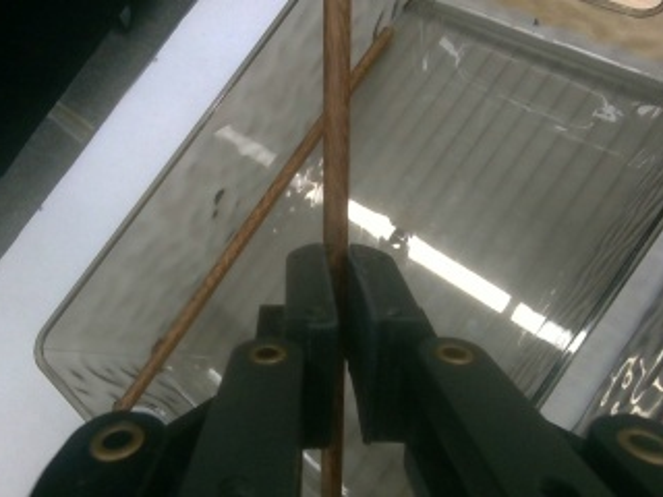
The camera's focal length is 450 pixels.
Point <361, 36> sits 24 cm from the camera.
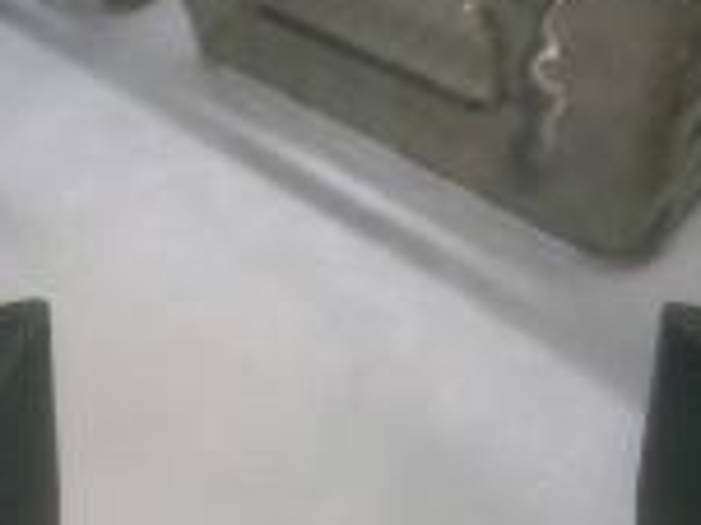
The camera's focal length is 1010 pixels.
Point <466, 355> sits 22 cm from the camera.
